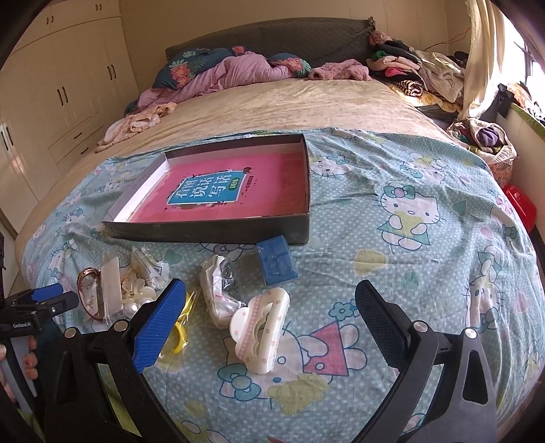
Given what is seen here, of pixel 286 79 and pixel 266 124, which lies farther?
pixel 286 79

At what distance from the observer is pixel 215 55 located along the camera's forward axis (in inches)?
45.70

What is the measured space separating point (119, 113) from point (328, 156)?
2840 mm

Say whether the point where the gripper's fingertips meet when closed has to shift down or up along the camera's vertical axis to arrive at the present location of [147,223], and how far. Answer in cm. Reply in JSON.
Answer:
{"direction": "up", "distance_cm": 3.7}

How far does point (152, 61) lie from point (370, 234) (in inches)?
119.44

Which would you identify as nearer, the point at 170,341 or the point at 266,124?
the point at 170,341

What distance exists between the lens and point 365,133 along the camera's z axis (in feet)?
1.338

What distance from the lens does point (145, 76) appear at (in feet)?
6.251

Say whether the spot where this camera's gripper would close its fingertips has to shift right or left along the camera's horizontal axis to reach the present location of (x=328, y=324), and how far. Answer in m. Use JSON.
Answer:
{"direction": "right", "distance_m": 0.049}

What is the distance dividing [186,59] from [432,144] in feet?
5.135

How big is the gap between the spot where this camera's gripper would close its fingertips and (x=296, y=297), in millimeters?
69

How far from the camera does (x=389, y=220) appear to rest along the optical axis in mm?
222

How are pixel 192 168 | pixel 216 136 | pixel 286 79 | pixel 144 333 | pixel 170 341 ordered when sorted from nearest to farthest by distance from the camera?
pixel 144 333 < pixel 170 341 < pixel 192 168 < pixel 216 136 < pixel 286 79

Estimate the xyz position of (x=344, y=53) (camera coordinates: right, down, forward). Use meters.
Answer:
(0.663, -1.526, 1.323)

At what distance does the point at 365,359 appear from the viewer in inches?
5.17

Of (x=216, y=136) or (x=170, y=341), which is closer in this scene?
(x=170, y=341)

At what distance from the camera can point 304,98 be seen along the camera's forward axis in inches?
28.41

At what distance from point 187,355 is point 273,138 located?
1.186 ft

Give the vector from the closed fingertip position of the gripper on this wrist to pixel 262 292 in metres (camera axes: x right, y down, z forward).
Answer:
(-0.009, 0.030, 0.067)

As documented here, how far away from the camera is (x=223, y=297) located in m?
0.177

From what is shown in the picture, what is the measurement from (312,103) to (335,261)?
0.659 metres

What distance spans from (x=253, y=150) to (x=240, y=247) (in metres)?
0.225

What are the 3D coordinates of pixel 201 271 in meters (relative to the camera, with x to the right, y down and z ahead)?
(-0.073, 0.050, 0.207)

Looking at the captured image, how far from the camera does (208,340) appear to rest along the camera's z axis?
16.7cm

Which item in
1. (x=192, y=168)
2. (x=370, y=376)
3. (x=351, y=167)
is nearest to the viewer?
(x=370, y=376)

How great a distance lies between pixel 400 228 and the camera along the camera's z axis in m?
0.211

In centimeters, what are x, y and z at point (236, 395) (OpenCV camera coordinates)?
(-2.8, 14.1, 12.7)
